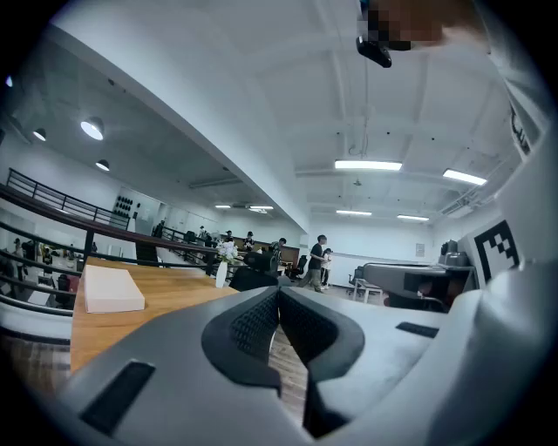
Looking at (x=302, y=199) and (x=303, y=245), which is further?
(x=303, y=245)

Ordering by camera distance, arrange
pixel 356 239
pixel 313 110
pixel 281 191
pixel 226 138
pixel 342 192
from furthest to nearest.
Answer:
pixel 356 239 → pixel 342 192 → pixel 281 191 → pixel 313 110 → pixel 226 138

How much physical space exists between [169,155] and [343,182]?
5.790 meters

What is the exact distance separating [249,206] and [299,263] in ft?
10.928

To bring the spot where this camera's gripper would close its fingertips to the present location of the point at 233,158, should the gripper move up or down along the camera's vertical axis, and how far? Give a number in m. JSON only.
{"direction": "up", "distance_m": 0.937}

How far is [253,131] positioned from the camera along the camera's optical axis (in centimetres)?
189.2

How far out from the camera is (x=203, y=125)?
1.159 m

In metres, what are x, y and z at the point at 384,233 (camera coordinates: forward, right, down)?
(4.643, 4.477, 0.474)

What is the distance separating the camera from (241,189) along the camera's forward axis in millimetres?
5421

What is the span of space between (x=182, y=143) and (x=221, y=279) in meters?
4.073

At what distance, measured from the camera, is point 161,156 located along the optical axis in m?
3.541

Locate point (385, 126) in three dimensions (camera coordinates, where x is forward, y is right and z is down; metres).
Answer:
(1.701, 2.013, -1.788)

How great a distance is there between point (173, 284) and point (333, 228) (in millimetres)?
5673

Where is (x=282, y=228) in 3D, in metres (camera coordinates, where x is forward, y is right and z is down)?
(6.090, 0.254, 0.281)

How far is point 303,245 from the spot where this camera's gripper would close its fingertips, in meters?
5.702

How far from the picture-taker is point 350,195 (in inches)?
162.53

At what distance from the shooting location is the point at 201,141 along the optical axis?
1.292 metres

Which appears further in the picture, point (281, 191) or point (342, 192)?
point (342, 192)

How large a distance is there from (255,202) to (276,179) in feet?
12.889

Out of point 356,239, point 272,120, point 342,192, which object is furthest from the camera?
point 356,239

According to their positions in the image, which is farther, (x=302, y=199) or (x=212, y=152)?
(x=302, y=199)

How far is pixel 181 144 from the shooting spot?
2.981 meters

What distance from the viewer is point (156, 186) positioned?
14.416 feet

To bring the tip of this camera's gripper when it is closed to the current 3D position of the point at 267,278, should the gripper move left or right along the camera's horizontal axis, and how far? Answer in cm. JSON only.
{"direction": "left", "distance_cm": 10.2}

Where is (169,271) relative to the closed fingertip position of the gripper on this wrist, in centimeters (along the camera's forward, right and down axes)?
(82.3, -96.0, 37.8)

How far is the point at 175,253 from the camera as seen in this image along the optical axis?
429.1cm

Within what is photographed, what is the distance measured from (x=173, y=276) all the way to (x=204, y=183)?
5.592 metres
